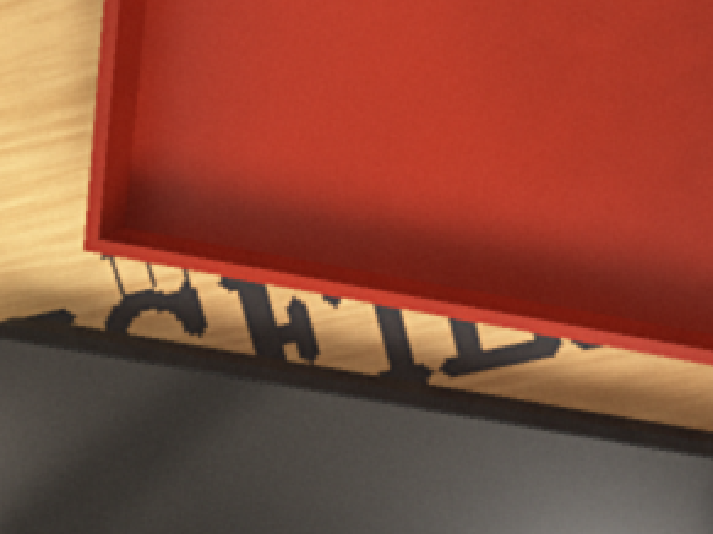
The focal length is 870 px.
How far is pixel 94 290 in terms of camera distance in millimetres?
152

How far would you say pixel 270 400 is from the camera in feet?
0.47

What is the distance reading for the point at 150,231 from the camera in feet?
0.48

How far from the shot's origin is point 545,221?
5.33 inches

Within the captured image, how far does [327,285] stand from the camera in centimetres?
13.2

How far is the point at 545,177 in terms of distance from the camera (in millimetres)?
134

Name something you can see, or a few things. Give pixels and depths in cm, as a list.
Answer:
- tray (692, 89): 12.7 cm
- phone (368, 527): 14.6 cm

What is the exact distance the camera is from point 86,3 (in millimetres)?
141
